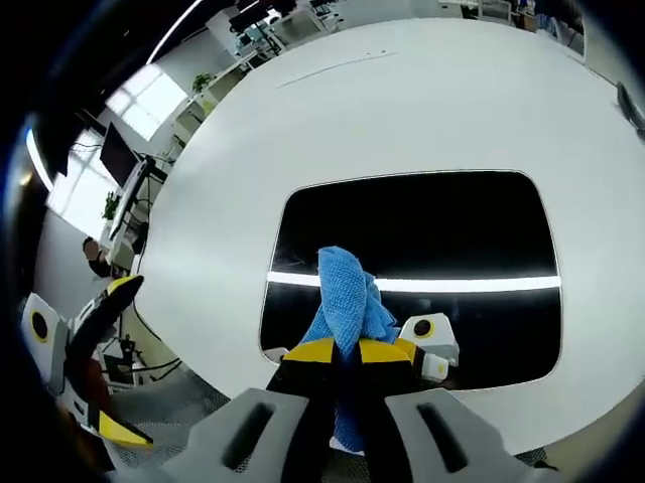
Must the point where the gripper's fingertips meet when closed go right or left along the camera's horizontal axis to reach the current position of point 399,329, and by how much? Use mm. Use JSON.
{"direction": "right", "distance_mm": 29}

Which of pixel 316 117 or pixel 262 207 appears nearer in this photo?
pixel 262 207

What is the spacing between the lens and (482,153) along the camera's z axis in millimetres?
146

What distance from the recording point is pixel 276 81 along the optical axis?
1.505 feet

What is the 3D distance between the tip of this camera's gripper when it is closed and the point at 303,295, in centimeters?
4.9

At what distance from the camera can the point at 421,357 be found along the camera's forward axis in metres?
0.097

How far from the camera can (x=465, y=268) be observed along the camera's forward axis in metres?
0.119

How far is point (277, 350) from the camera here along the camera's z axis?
149 mm

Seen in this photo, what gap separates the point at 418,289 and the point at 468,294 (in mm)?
34

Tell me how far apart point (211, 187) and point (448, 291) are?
1.205 feet

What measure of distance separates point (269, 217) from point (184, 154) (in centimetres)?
61.8

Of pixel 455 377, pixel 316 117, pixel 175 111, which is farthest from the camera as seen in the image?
pixel 175 111

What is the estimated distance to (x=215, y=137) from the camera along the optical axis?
439 millimetres

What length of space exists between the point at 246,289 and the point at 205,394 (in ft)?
0.530

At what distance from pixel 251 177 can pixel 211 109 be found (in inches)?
157.11

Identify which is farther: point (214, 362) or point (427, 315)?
point (214, 362)

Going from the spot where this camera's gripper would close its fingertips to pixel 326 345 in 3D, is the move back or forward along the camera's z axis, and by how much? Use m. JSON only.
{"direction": "back", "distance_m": 0.035}

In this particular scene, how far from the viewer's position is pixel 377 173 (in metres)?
0.182

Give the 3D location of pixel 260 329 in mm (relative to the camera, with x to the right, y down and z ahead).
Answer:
(-62, 72, 162)

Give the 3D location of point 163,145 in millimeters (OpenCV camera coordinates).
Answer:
(-3820, -2241, 3210)

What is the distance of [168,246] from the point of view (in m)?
0.313

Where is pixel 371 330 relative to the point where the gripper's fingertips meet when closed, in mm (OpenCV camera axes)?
(9, -9, -22)

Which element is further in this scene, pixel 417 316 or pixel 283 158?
pixel 283 158

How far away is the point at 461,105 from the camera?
0.177 m

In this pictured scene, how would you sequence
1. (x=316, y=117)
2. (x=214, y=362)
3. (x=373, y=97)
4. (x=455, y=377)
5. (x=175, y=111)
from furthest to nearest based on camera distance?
(x=175, y=111), (x=316, y=117), (x=373, y=97), (x=214, y=362), (x=455, y=377)

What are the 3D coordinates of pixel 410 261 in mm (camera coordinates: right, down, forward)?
(52, 11, 137)

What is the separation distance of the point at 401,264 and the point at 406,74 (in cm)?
30.8
